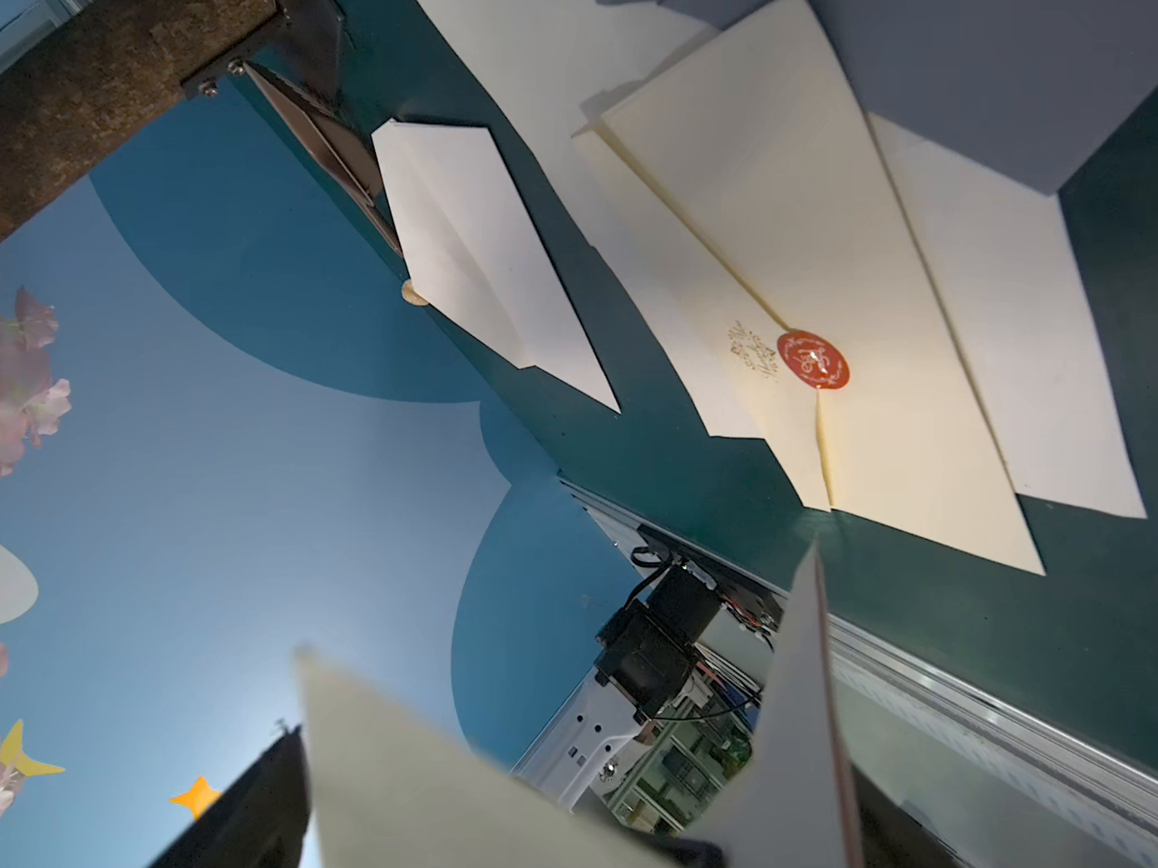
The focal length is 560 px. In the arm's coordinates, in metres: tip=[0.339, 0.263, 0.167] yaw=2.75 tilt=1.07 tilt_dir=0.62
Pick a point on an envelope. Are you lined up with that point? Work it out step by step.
Envelope: pixel (859, 272)
Going straight down, the gripper lands at: (1038, 170)
Gap right in the picture ≈ -0.013 m
Gap up in the picture ≈ -0.053 m
Picture right, in the arm's axes = (cos(yaw), sin(yaw)) = (cos(2.75), sin(2.75)) = (-0.924, 0.382)
Picture up, in the arm's axes = (-sin(yaw), cos(yaw)) = (-0.382, -0.924)
Move = gap right × picture right + gap up × picture up = -0.013 × (-0.924, 0.382) + (-0.053) × (-0.382, -0.924) = (0.032, 0.044) m
Goal = tip + move = (0.339, 0.263) + (0.032, 0.044) = (0.371, 0.307) m
Distance to move = √(0.032² + 0.044²) = 0.054 m
Lined up (within 0.02 m)? 0.054 ≥ 0.02, so no
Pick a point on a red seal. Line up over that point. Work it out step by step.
Red seal: pixel (813, 358)
Going straight down, the gripper lands at: (1038, 170)
Gap right in the picture ≈ -0.004 m
Gap up in the picture ≈ -0.100 m
Picture right, in the arm's axes = (cos(yaw), sin(yaw)) = (cos(2.75), sin(2.75)) = (-0.924, 0.382)
Picture up, in the arm's axes = (-sin(yaw), cos(yaw)) = (-0.382, -0.924)
Move = gap right × picture right + gap up × picture up = -0.004 × (-0.924, 0.382) + (-0.100) × (-0.382, -0.924) = (0.042, 0.091) m
Goal = tip + move = (0.339, 0.263) + (0.042, 0.091) = (0.381, 0.354) m
Distance to move = √(0.042² + 0.091²) = 0.100 m
Lined up already (within 0.02 m)? 0.100 ≥ 0.02, so no
